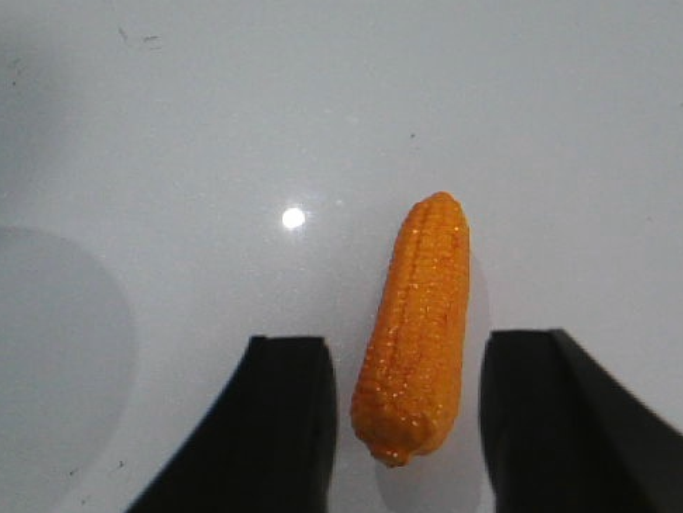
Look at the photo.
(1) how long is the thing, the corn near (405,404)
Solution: Around 5.1 inches long.
